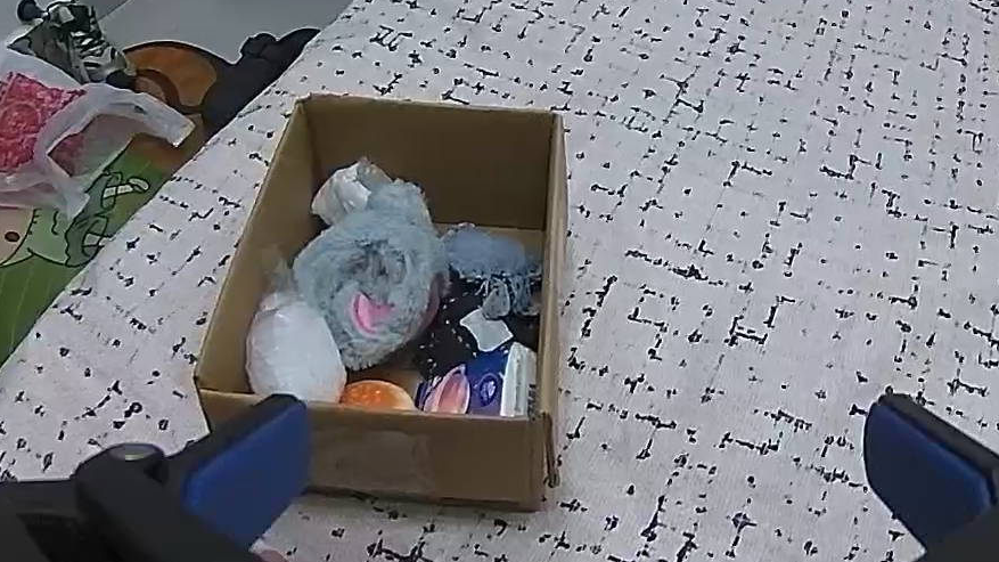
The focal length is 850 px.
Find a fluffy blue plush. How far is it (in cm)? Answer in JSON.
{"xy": [374, 275], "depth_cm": 42.3}
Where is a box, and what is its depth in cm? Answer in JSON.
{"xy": [488, 167], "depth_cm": 48.3}
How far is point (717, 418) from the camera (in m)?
0.429
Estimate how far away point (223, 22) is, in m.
1.414
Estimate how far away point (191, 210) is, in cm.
49.1
